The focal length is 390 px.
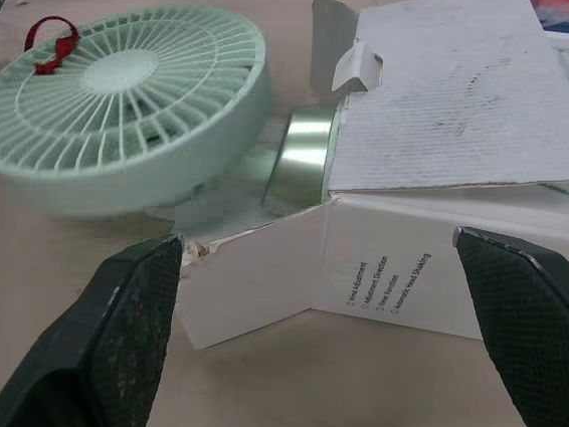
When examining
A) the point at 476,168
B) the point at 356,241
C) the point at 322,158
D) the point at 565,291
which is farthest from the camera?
the point at 322,158

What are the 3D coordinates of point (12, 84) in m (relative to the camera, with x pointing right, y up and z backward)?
(-0.139, 0.066, -0.200)

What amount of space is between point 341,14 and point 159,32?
4.40 inches

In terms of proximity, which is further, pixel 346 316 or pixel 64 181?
pixel 346 316

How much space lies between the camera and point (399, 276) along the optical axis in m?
0.153

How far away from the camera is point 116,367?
0.063 metres

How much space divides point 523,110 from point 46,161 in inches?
7.06

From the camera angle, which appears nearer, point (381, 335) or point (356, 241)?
point (356, 241)

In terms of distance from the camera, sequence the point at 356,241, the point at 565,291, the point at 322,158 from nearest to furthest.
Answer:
the point at 565,291
the point at 356,241
the point at 322,158

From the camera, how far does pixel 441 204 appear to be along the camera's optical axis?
0.123 m

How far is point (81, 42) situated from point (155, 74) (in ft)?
0.218

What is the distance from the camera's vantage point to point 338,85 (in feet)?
0.552

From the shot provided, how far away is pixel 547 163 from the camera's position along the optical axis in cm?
11.4

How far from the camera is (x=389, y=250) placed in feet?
0.465

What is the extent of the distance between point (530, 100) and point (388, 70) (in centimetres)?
5.8

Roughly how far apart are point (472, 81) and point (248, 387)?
15.6 cm

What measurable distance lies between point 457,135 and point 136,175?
119 mm

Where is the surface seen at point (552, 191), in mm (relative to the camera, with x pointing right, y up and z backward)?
(86, 7, -124)

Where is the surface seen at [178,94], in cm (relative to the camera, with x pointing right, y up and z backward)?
(-4.7, 5.2, -17.4)

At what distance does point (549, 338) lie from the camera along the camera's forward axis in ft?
0.215

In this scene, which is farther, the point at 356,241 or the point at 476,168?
the point at 356,241

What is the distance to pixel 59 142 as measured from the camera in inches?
6.49

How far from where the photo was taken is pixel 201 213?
0.764 feet
